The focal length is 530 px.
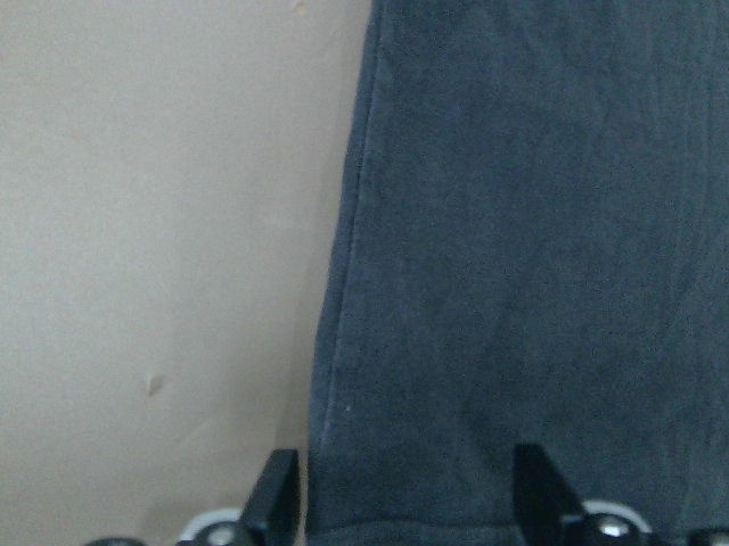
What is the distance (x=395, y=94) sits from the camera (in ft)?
0.605

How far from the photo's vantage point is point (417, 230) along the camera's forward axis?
0.183m

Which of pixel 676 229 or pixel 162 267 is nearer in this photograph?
pixel 162 267

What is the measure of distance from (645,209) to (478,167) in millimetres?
69

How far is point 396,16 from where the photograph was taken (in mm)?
185

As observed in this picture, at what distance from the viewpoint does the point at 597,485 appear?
0.612 ft

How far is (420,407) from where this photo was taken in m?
0.173

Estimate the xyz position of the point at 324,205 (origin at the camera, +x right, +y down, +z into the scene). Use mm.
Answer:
(-14, -23, 176)

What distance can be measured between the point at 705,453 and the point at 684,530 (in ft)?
0.107

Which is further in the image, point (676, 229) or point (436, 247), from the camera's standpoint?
point (676, 229)

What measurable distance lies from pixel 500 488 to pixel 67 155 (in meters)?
0.170

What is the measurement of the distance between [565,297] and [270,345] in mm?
107

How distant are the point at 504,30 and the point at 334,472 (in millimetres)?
166

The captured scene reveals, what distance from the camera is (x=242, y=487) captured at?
0.531ft

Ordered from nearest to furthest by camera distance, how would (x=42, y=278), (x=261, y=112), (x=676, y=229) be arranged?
1. (x=42, y=278)
2. (x=261, y=112)
3. (x=676, y=229)

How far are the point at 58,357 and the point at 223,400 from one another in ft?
0.157

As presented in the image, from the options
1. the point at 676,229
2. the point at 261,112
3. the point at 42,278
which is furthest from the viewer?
the point at 676,229

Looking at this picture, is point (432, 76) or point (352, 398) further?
point (432, 76)

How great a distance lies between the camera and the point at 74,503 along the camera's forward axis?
0.490ft

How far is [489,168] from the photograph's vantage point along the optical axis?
19.4 cm

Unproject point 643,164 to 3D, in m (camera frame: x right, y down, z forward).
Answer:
(0.108, -0.043, 0.206)

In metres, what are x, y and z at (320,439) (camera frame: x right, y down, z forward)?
(-0.014, 0.050, 0.162)

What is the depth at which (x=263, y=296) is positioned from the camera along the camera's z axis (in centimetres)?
16.8
